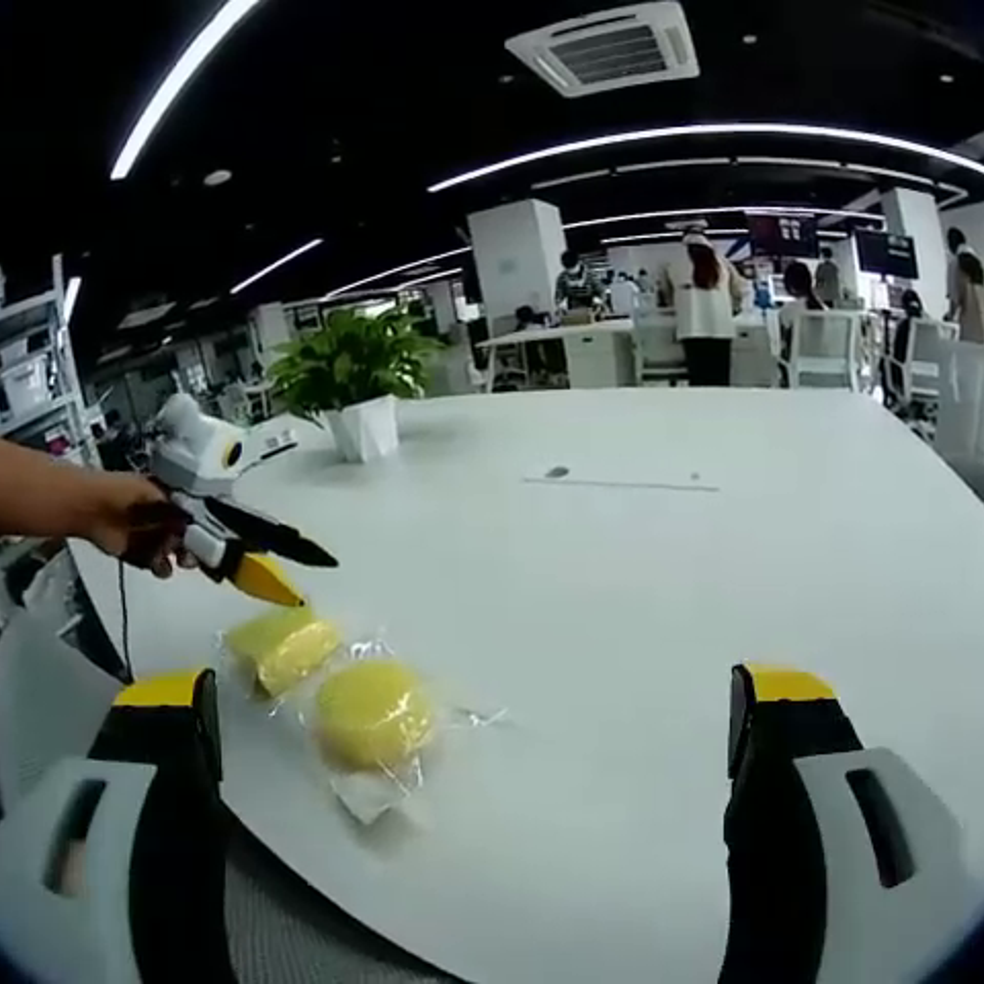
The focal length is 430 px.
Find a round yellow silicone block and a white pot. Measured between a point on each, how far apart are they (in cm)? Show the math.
Round yellow silicone block: pixel (374, 706), depth ≈ 25.2 cm
White pot: pixel (363, 429), depth ≈ 87.9 cm
Offset in the image plane ≈ 30.7 cm
Depth offset = 87.9 - 25.2 = 62.7 cm
Straight-line distance = √(offset in the image plane² + depth offset²) = √(30.7² + 62.7²) = 69.8 cm
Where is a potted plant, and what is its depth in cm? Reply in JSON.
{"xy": [345, 370], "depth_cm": 78.2}
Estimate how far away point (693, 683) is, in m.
0.259
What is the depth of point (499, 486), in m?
0.651
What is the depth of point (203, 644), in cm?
39.5
